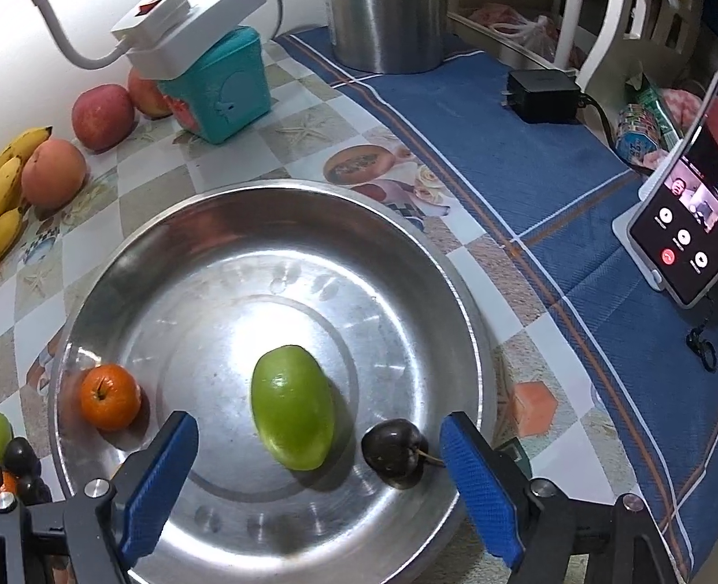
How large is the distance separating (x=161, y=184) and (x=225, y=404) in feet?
0.633

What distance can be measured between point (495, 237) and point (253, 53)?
0.745ft

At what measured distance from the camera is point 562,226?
0.725 feet

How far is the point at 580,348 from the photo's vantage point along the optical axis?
7.08 inches

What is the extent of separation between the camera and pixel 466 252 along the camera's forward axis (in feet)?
0.686

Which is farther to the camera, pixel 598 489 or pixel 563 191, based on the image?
pixel 563 191

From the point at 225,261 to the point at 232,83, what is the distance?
0.496 feet

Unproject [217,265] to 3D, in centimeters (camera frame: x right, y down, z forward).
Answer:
(-8.8, -1.8, 20.8)

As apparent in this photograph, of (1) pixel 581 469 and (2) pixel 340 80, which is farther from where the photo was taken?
(2) pixel 340 80

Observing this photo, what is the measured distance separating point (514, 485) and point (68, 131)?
0.514 metres

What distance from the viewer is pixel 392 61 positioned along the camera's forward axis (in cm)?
30.6

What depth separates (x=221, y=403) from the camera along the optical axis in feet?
0.565

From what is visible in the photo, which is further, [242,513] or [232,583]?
[242,513]

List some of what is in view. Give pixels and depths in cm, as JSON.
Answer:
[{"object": "steel bowl", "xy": [469, 305], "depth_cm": 15.8}, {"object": "stem", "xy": [431, 459], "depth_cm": 14.7}, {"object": "small orange", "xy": [110, 396], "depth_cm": 14.6}, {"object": "green mango", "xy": [293, 407], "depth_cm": 13.8}]

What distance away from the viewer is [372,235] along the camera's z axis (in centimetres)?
19.0

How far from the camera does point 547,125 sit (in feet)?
0.908

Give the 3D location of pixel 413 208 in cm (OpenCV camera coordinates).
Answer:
(3.6, -5.5, 22.5)

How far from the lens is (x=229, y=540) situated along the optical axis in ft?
0.450
